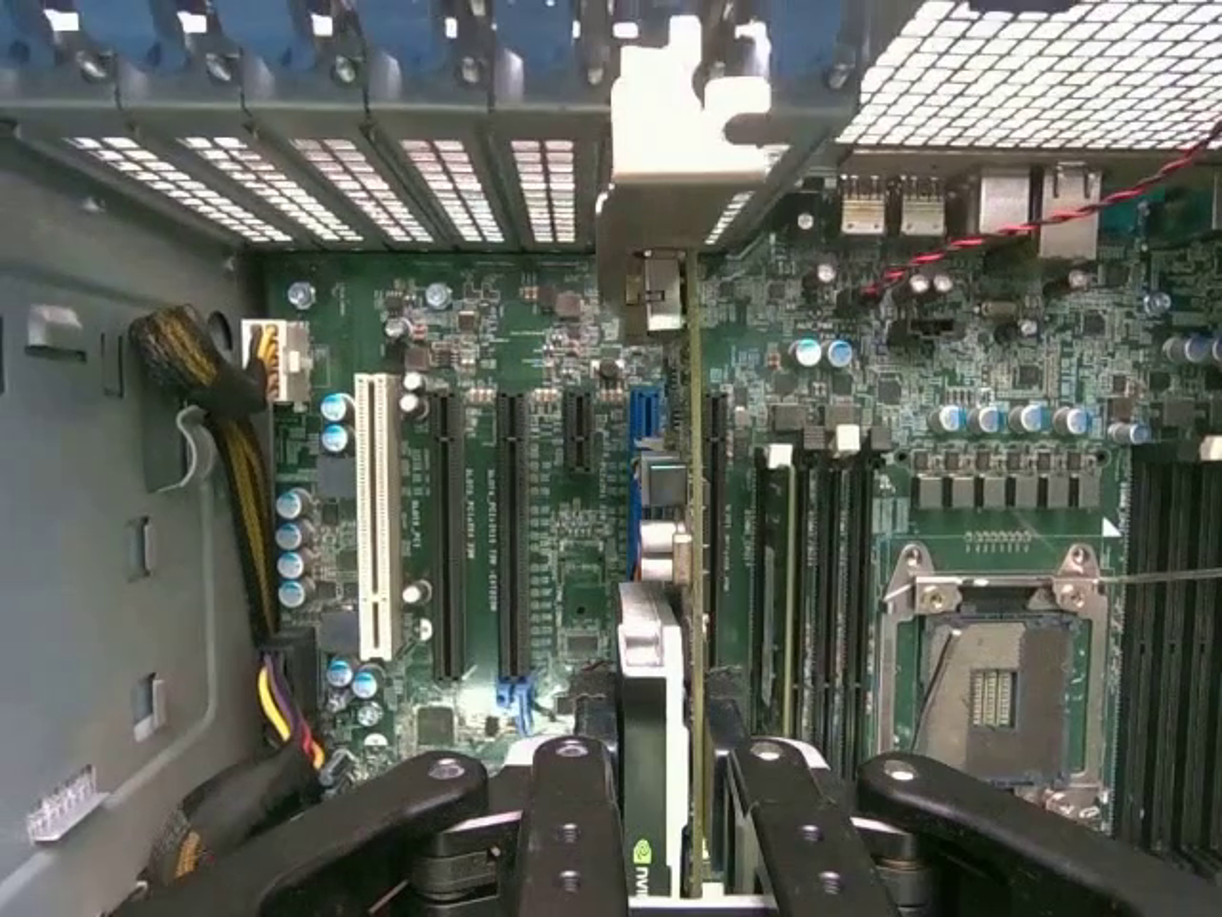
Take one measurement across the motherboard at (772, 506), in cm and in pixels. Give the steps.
Actual size ≈ 27.3 cm
Endpoints: (277, 490), (1130, 519)
Size in the image = √((1130 − 277)² + (519 − 490)²) = 853 px
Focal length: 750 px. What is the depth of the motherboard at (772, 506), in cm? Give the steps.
Distance = focal length × actual size / size in the image = 750 × 27.3 / 853 = 24.0 cm
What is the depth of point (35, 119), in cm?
12.5
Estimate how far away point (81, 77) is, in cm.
11.9
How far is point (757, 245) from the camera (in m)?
0.23
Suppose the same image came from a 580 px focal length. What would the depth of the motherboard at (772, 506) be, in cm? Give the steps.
Distance = focal length × actual size / size in the image = 580 × 27.3 / 853 = 18.6 cm
